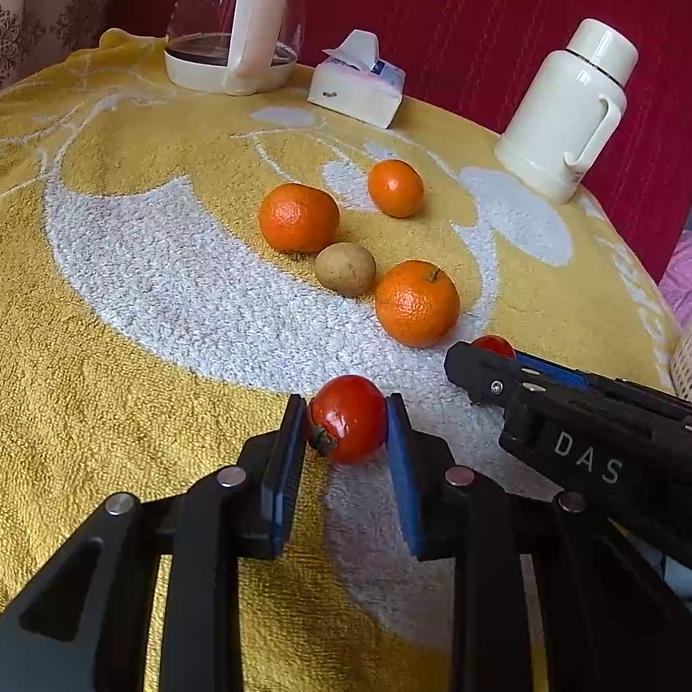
Q: How far should the jaws open to grab the large orange at pixel (418, 304)?
A: 36 millimetres.
Q: Work out how far the large orange at pixel (418, 304) is from the camera's viewpoint.
A: 157 millimetres.
